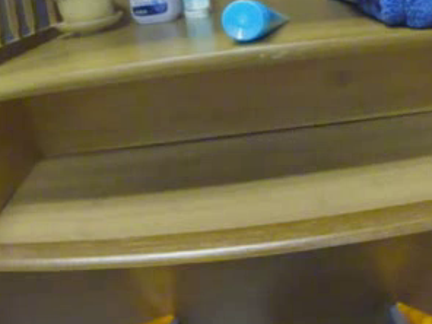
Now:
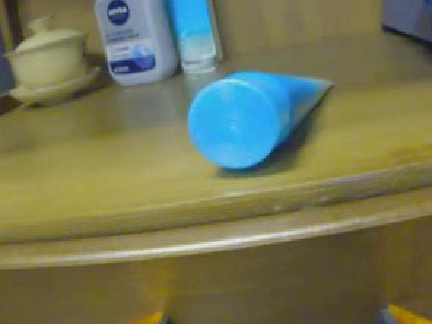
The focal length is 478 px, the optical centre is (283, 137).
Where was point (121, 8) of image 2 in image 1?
out of view
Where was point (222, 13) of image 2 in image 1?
out of view
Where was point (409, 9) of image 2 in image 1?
out of view
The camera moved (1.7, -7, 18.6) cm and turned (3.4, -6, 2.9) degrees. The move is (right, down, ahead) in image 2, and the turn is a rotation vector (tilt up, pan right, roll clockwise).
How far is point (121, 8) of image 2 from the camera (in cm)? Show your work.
Same point in image 1: out of view, so can't triangulate
Estimated depth ≈ 38.2 cm
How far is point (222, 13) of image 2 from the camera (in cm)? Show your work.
Same point in image 1: out of view, so can't triangulate
Estimated depth ≈ 47.3 cm
